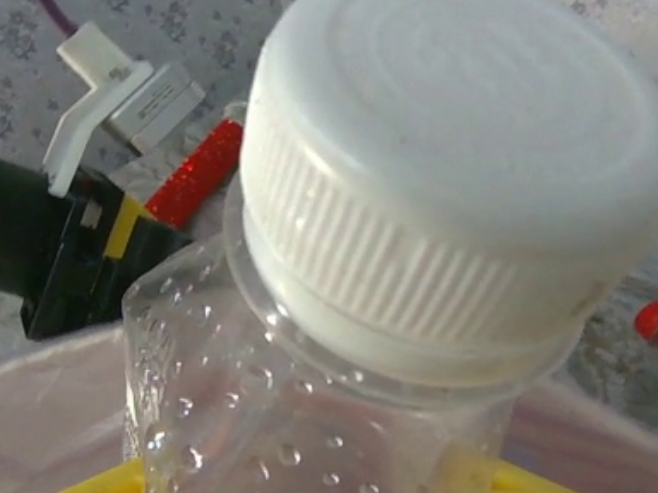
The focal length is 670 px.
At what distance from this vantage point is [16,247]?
269 mm

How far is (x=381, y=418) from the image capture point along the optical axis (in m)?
0.063

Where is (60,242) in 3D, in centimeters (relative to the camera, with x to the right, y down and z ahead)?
(-10.8, -0.2, 26.5)

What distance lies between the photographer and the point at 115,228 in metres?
0.289

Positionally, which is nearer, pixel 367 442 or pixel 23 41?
pixel 367 442

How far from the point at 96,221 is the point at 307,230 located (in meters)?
0.246

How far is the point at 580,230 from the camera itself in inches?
2.00

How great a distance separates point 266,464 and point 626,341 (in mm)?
490

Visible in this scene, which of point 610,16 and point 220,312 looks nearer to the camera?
point 220,312

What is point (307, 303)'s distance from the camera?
0.057m

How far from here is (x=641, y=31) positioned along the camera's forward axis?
593 millimetres

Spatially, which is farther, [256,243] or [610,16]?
[610,16]

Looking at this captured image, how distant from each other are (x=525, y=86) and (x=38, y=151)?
0.752 meters

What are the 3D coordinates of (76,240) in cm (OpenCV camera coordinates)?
(-10.2, -0.2, 26.4)

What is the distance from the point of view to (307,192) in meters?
0.051

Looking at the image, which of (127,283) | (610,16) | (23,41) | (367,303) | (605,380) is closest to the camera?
(367,303)

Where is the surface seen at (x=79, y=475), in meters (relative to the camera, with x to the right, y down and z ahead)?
(-0.068, 0.062, 0.179)

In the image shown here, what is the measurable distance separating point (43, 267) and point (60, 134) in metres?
0.057

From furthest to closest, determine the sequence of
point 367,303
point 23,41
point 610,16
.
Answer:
1. point 23,41
2. point 610,16
3. point 367,303

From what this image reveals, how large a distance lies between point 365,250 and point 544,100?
2.1 centimetres

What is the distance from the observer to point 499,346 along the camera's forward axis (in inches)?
2.19

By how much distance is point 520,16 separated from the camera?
2.53 inches

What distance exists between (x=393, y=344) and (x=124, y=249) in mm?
246
